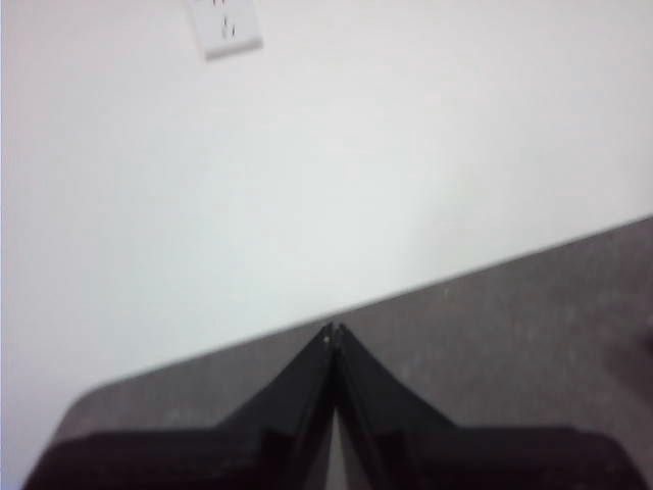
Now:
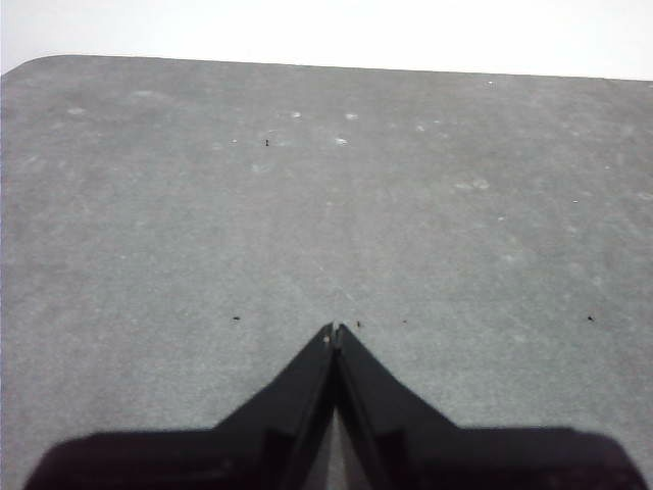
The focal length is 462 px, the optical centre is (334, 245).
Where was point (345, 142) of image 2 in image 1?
hidden
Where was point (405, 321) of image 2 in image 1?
out of view
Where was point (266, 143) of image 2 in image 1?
hidden
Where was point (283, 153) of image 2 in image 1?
hidden
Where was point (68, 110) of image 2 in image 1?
hidden
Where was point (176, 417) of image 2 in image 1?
out of view
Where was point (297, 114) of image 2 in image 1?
hidden
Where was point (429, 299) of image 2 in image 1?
out of view
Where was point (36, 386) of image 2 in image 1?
out of view
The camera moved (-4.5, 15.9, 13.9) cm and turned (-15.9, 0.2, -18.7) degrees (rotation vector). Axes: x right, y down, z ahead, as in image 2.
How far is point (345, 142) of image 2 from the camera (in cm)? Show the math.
In image 1: hidden, so can't triangulate
Depth by eye ≈ 48.6 cm
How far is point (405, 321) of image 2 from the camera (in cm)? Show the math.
In image 1: out of view, so can't triangulate
Depth by eye ≈ 28.0 cm
